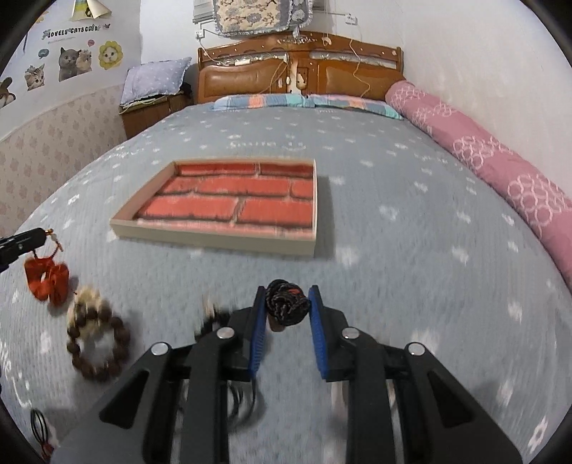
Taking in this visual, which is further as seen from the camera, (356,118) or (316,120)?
(356,118)

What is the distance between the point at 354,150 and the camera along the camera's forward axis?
597 millimetres

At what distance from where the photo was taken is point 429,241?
29.1 centimetres

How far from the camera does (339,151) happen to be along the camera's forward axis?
588mm

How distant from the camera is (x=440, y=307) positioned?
20.4 centimetres

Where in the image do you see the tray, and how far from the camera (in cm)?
(215,237), 27.0 cm

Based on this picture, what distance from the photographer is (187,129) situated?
0.871 metres

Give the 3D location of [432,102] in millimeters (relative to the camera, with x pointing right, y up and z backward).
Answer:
(899, 816, -963)

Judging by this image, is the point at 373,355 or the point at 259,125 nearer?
the point at 373,355

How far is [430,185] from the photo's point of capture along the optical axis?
1.433ft

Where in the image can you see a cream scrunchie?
(86, 303)

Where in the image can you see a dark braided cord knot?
(286,302)

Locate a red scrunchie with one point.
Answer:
(47, 277)

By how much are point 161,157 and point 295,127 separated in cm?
51.0

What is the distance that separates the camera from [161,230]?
0.274m

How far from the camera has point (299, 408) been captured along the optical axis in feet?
0.464

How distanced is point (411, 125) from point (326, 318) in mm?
1423

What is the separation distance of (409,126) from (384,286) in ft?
4.035

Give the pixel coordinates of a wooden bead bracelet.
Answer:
(98, 344)

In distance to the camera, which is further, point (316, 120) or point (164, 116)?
point (164, 116)

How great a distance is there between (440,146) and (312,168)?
782mm

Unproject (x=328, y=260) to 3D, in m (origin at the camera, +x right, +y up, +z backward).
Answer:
(0.052, -0.032, -0.273)
